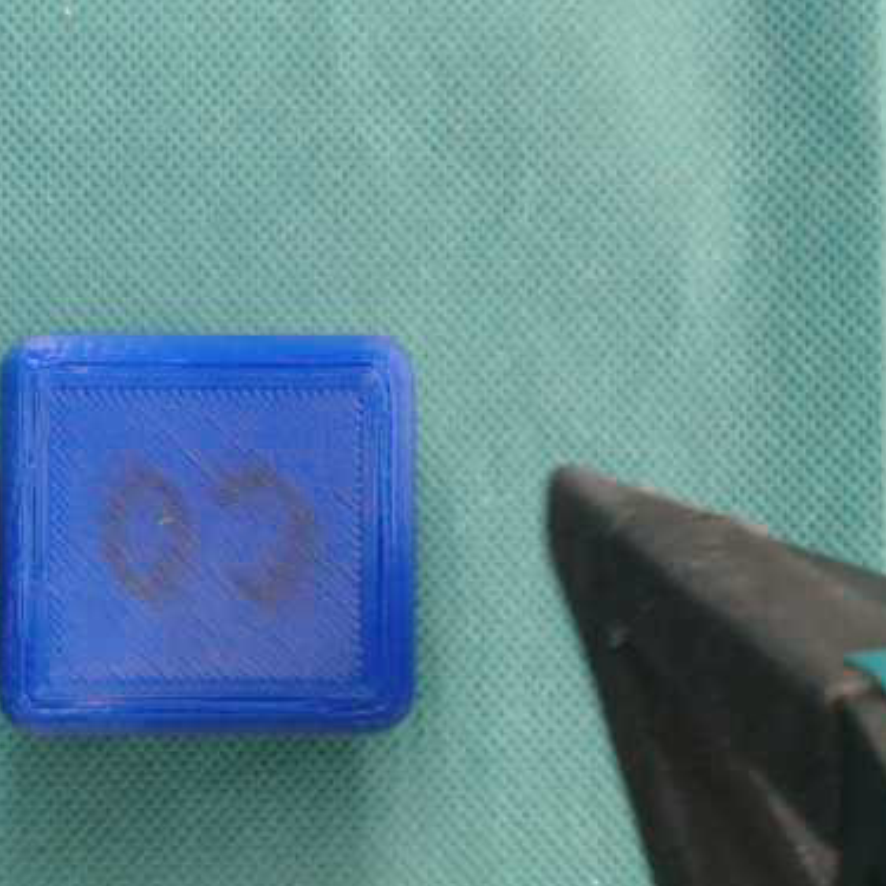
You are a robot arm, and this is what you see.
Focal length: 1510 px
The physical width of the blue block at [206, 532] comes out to 4 centimeters.
